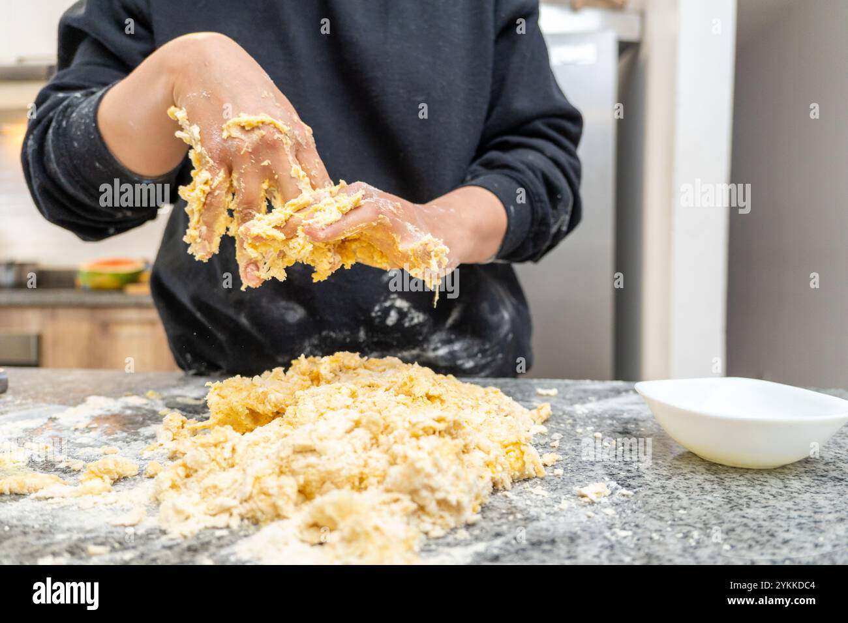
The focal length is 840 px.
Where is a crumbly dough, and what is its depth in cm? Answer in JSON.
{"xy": [344, 454], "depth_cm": 55.7}
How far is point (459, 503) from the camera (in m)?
0.539
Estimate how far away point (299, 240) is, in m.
0.642
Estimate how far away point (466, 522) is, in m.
0.542
